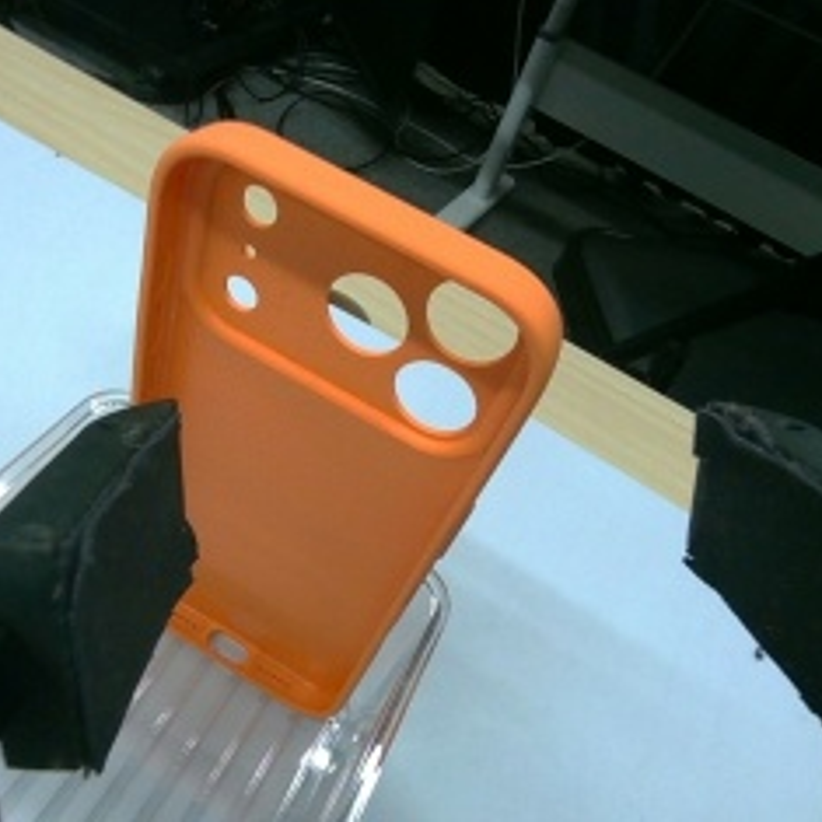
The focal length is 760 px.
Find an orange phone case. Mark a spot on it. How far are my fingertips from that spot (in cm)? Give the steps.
Where the fingertips would meet: pixel (432, 445), depth ≈ 11.2 cm
Orange phone case: pixel (351, 424), depth ≈ 15.3 cm
Ahead = object depth - fingertip depth = 15.3 - 11.2 = 4.1 cm
Right of the fingertips ≈ -1.3 cm
Down from the fingertips ≈ -0.2 cm
Total distance = √(ahead² + right² + down²) = √(4.1² + (-1.3)² + (-0.2)²) = 4.3 cm
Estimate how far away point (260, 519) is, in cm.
18.2
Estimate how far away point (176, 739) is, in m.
0.205
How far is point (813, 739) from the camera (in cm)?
26.3
